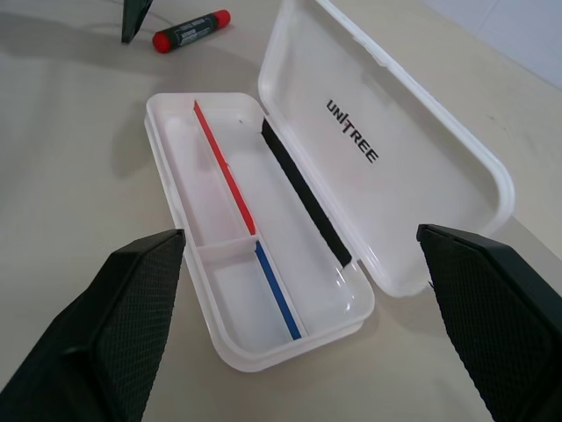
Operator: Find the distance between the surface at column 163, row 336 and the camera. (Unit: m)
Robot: 0.083
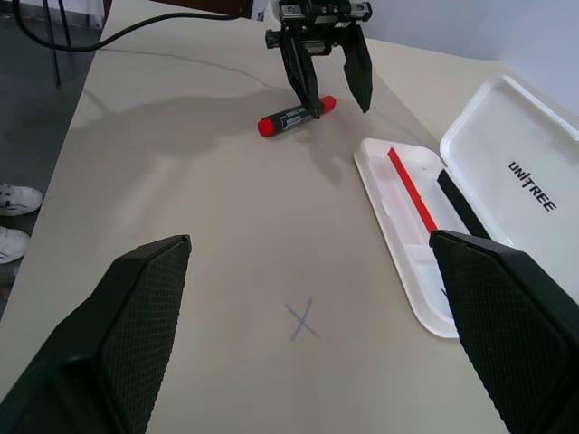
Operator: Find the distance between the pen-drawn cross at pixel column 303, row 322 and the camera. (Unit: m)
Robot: 0.231
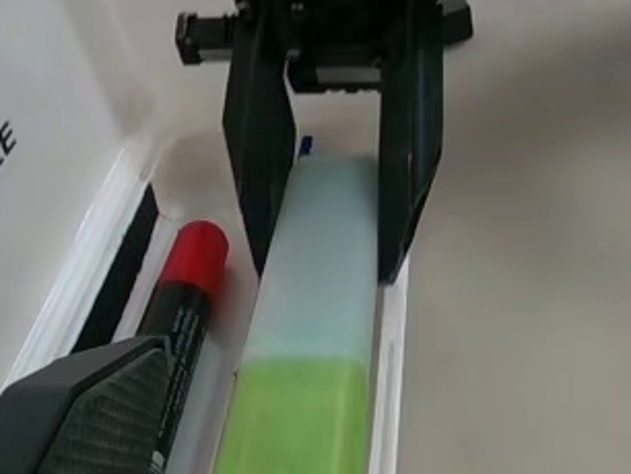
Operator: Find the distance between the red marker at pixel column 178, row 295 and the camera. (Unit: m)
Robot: 0.229
